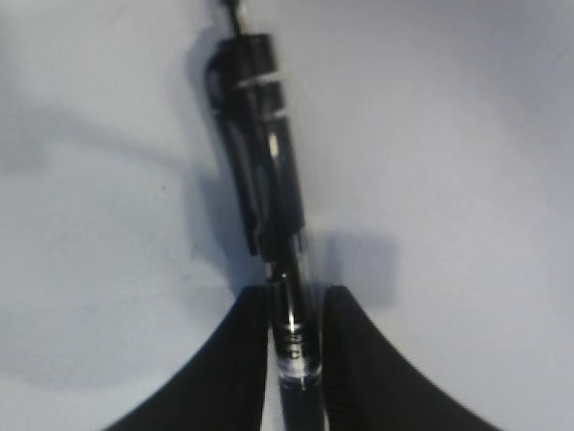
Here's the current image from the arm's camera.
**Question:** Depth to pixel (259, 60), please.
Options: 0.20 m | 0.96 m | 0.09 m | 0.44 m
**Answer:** 0.09 m

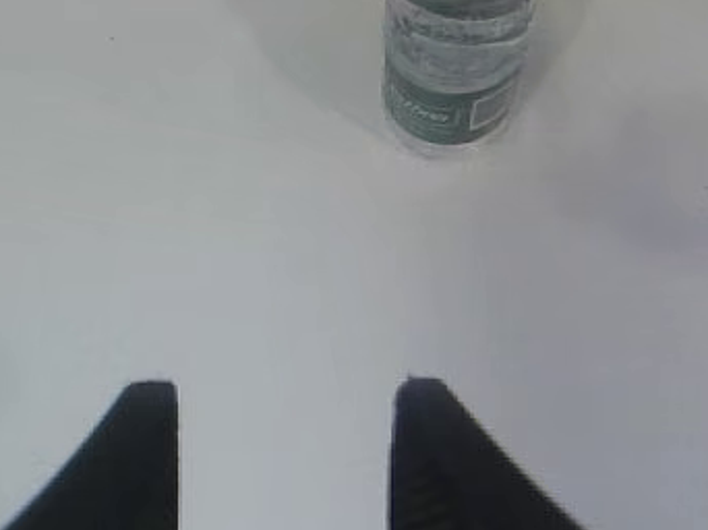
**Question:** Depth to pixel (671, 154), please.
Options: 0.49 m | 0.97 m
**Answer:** 0.49 m

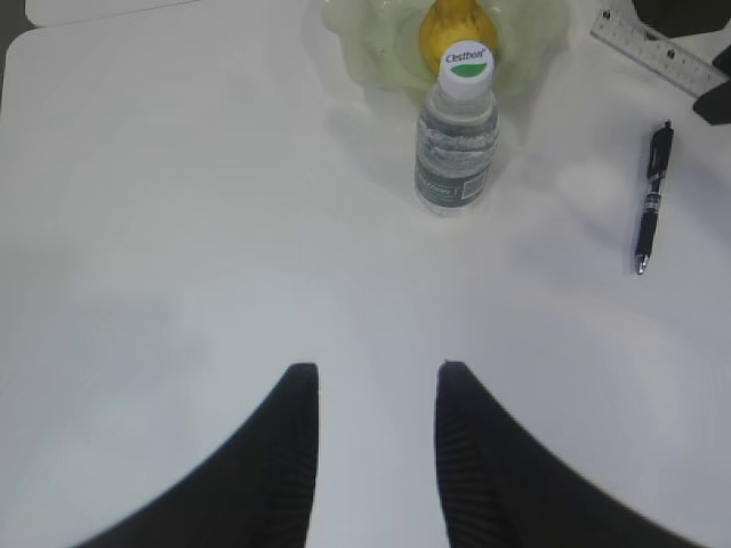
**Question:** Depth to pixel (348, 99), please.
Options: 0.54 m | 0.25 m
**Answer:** 0.54 m

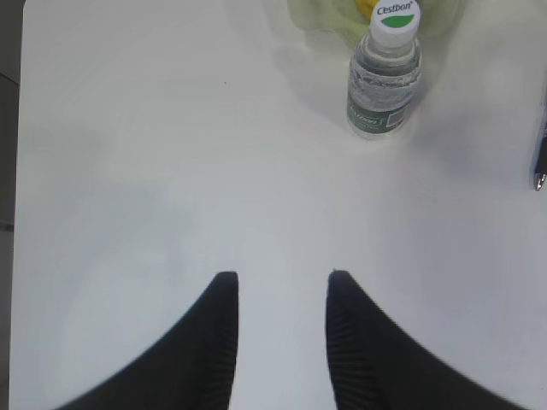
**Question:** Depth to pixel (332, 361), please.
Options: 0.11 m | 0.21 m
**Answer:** 0.11 m

